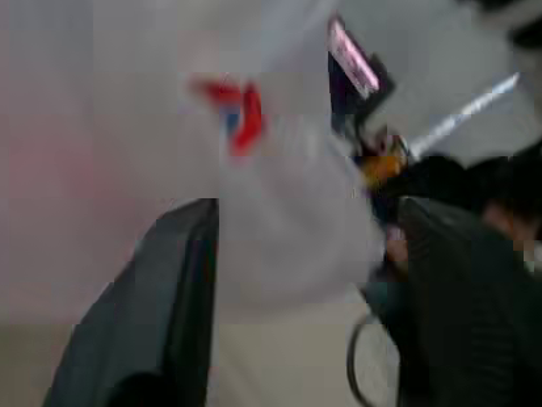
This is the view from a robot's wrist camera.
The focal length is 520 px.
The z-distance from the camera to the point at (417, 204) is 9.8 centimetres.
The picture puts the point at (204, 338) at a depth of 7.5 centimetres.
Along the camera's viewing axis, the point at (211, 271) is 8.0 centimetres out.
